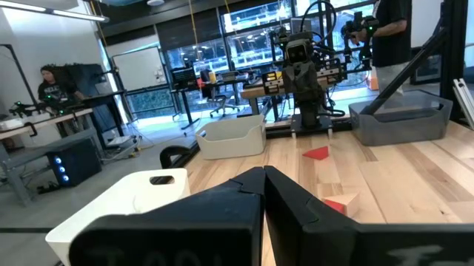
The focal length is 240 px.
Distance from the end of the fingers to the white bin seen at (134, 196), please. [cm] That's about 44.8 cm.
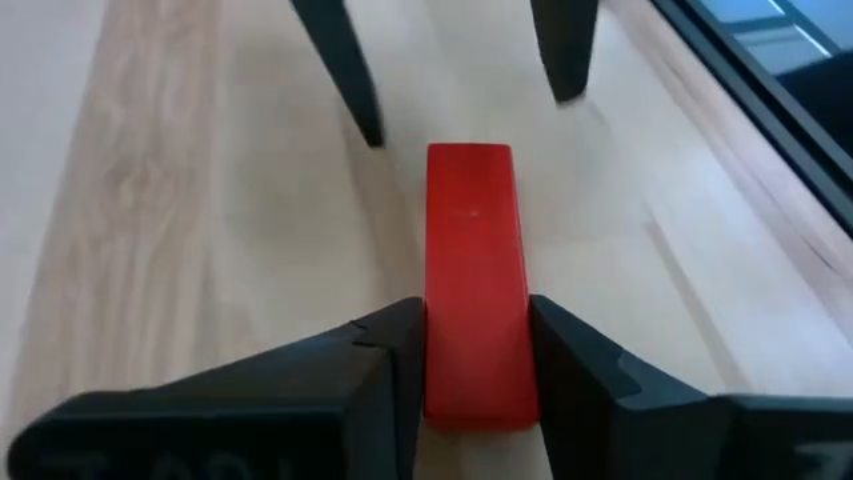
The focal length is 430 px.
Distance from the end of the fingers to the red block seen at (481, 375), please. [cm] That's about 1.9 cm.
